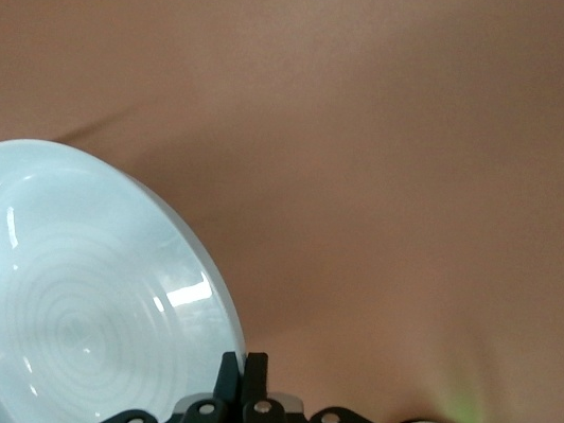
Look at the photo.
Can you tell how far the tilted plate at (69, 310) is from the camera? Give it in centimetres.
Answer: 17.1
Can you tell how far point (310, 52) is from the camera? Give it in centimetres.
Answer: 50.5
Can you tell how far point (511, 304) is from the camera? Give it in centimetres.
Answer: 62.1
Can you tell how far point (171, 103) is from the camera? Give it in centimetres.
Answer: 51.8
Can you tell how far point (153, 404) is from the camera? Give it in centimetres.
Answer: 17.3
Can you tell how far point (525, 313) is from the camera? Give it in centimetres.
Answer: 62.6
